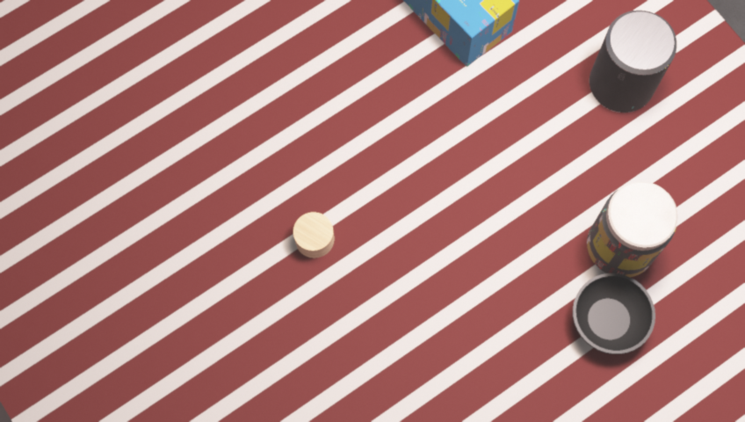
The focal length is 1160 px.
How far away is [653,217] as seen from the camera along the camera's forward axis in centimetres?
113.9

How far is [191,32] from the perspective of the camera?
1332mm

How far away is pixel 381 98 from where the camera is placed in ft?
4.283

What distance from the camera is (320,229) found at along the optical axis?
1.228m

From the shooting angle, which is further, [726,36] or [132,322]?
[726,36]

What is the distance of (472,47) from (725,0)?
1117 mm

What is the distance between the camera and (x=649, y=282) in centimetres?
123.8

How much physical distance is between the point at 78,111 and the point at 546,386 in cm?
59.8

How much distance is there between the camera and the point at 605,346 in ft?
3.949

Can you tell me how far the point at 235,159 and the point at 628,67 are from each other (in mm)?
435

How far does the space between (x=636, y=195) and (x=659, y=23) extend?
0.195m

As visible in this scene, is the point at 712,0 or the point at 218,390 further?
the point at 712,0

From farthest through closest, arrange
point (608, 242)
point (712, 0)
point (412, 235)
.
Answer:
point (712, 0) > point (412, 235) > point (608, 242)

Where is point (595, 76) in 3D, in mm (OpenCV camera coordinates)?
(244, -148, 1272)

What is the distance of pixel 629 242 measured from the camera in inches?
44.61

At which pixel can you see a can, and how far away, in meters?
(632,61), 1.197 meters

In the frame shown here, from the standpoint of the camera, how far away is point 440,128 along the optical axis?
1.293 m

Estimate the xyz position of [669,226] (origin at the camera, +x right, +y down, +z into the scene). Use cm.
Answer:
(29.1, 1.5, 113.7)

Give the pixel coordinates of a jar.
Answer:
[632, 229]
